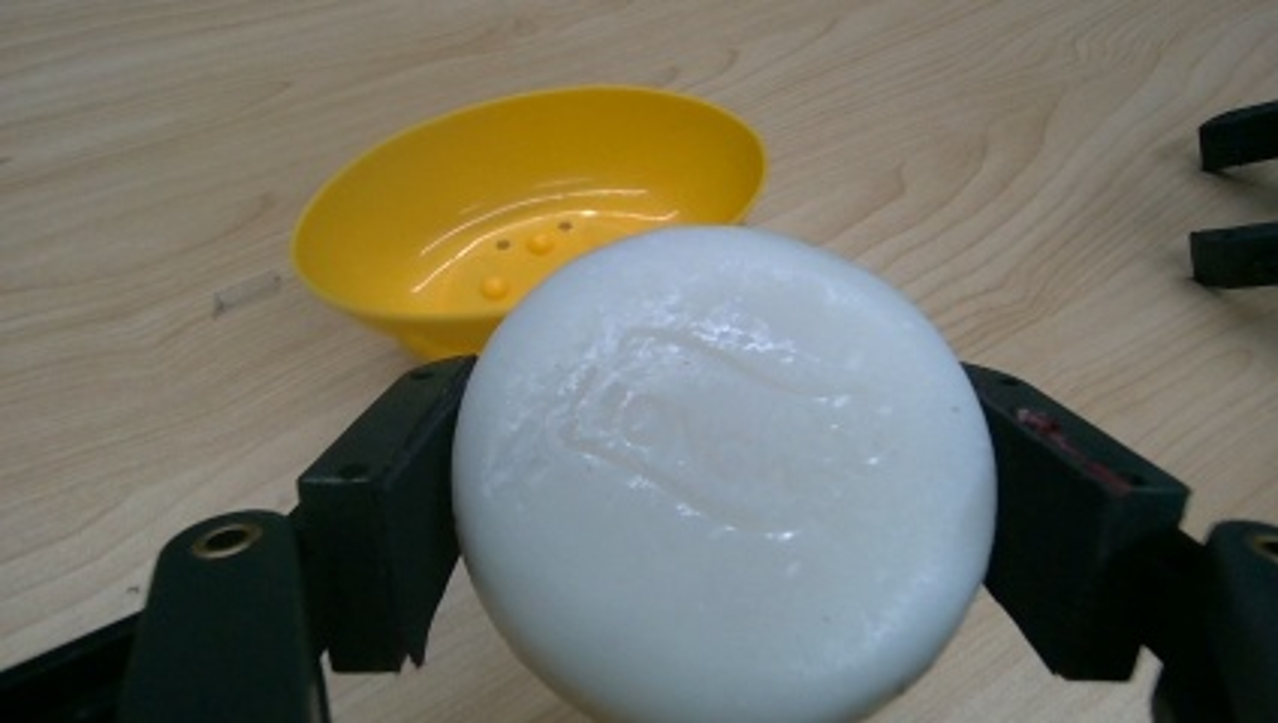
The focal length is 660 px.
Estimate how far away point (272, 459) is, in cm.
18.3
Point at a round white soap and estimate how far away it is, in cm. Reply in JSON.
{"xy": [724, 459], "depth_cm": 7.0}
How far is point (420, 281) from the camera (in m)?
0.185
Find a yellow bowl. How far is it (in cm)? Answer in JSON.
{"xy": [553, 173], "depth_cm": 20.2}
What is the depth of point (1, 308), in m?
0.201
